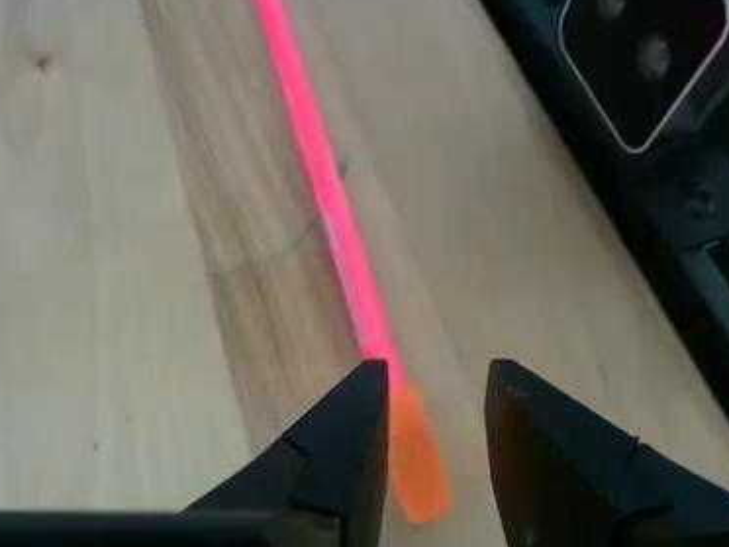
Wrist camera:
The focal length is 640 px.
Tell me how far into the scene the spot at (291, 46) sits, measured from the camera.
17.7 cm.
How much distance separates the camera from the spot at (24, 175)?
16.5 cm.
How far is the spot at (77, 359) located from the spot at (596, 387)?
Somewhere around 11.4 cm.
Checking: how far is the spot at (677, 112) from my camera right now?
It's roughly 12.8 cm from the lens.
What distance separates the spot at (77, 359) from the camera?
Estimated at 14.1 cm.
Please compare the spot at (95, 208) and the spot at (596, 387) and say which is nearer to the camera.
I'd say the spot at (596, 387).
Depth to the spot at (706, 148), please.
About 13.5 cm from the camera.
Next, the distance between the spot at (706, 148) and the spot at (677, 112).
About 1.3 cm apart.
